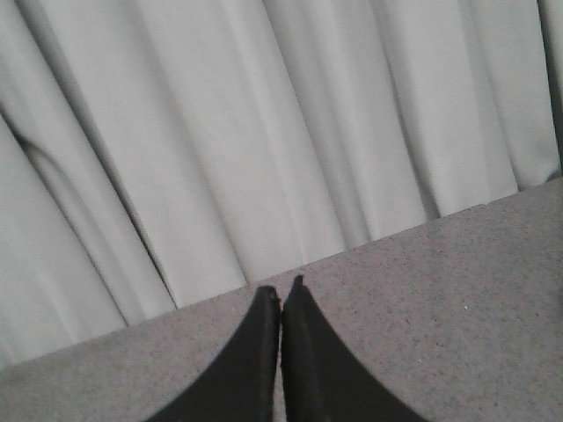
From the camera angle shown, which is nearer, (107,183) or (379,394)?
(379,394)

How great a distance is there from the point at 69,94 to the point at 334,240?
39.4 centimetres

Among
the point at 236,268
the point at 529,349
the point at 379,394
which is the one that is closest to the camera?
the point at 379,394

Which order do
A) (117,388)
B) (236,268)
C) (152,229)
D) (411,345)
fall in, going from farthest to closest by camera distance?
1. (236,268)
2. (152,229)
3. (117,388)
4. (411,345)

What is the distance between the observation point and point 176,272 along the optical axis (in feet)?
1.970

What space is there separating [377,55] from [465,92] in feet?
0.438

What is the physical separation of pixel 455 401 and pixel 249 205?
34.8 cm

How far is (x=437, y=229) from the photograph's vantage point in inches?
25.14

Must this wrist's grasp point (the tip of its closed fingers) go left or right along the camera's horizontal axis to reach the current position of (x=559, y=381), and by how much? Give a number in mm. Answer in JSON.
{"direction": "right", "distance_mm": 233}

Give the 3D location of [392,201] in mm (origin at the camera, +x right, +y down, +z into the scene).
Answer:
(163, 12, 639)

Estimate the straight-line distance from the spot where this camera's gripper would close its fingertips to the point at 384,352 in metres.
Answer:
0.371

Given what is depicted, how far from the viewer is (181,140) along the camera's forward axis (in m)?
0.555

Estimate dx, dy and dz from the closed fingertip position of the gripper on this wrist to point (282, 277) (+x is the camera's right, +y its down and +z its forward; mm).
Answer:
(1, 89, 513)

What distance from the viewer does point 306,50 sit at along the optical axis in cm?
55.9

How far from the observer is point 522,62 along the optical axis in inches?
25.28

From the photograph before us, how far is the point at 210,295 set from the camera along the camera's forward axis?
627mm

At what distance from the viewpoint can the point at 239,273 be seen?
0.635 m

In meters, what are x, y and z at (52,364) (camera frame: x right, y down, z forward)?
(-0.305, 0.226, 0.581)

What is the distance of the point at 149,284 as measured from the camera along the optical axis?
60.0cm

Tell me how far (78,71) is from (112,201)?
0.159 metres

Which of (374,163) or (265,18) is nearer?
(265,18)

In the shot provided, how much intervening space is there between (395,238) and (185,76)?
375mm

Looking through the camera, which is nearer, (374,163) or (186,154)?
(186,154)

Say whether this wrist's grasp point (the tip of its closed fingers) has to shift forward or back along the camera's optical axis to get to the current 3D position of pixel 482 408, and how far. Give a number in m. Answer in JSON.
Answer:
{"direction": "forward", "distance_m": 0.246}

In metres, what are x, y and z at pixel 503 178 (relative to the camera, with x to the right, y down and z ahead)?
(0.333, -0.022, 0.657)

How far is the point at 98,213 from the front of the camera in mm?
545

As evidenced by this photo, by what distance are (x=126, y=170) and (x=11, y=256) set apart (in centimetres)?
18.3
